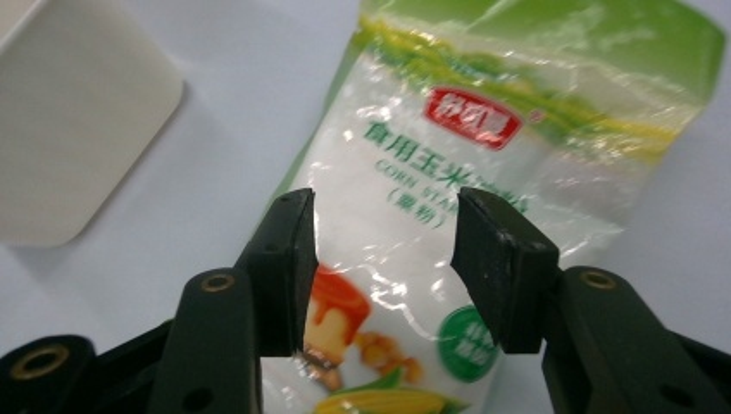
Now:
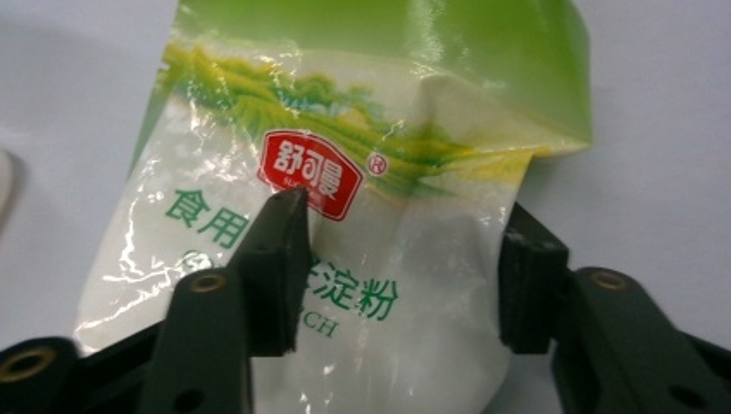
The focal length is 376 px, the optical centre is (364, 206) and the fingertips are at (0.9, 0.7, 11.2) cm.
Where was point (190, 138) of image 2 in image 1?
[380, 86]
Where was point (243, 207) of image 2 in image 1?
[414, 135]
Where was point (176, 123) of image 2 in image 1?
[371, 74]
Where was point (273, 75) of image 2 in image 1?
[443, 47]
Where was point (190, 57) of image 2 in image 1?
[378, 26]
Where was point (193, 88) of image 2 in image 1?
[380, 50]
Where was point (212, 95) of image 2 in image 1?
[391, 56]
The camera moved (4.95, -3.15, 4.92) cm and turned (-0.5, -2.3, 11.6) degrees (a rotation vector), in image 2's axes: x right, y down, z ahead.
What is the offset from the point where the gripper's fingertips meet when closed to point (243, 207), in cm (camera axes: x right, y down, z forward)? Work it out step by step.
Same point in image 1: (414, 135)
Lens distortion: small
Without the rotation = (414, 135) rotated by (0.5, 2.3, -11.6) degrees = (414, 121)
Disparity in x = 414 − 243 = 171 px
Pixels from centre = 414 − 364 = 50 px
Depth = (focal length × move right − pixels from centre × move ahead) ÷ disparity = (376 × 4.95 − 50 × 4.92) ÷ 171 = (1861.2 − 246) ÷ 171 = 1615.2 ÷ 171 = 9.4 cm
Right of the camera = (x − centre x) × depth ÷ focal length = (243 − 364) × 9.4 ÷ 376 = -3.0 cm
Down from the camera = (y − centre y) × depth ÷ focal length = (207 − 206) × 9.4 ÷ 376 = 0.0 cm
Offset = (right, down, depth) − fingertips = (-3.0, 0.0, 9.4) − (0.9, 0.7, 11.2) = (-3.9, -0.7, -1.8) cm
Between the fingers? maybe
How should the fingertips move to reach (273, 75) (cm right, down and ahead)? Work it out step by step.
Same point in image 1: (443, 47)
Lens distortion: small
Without the rotation = (443, 47) rotated by (0.5, 2.3, -11.6) degrees = (425, 28)
Disparity in x = 425 − 273 = 152 px
Pixels from centre = 425 − 364 = 61 px
Depth = (focal length × move right − pixels from centre × move ahead) ÷ disparity = (376 × 4.95 − 61 × 4.92) ÷ 152 = (1861.2 − 300.12) ÷ 152 = 1561.08 ÷ 152 = 10.3 cm
Right of the camera = (x − centre x) × depth ÷ focal length = (273 − 364) × 10.3 ÷ 376 = -2.5 cm
Down from the camera = (y − centre y) × depth ÷ focal length = (75 − 206) × 10.3 ÷ 376 = -3.6 cm
Offset = (right, down, depth) − fingertips = (-2.5, -3.6, 10.3) − (0.9, 0.7, 11.2) = (-3.4, -4.3, -0.9) cm
Between the fingers? no
